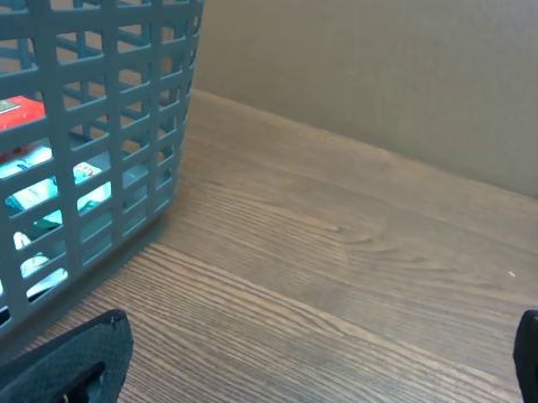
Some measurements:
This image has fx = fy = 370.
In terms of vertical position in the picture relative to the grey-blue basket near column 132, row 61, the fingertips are further down.
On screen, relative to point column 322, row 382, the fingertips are higher.
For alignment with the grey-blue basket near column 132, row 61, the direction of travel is left.
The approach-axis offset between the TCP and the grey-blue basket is 137 mm.
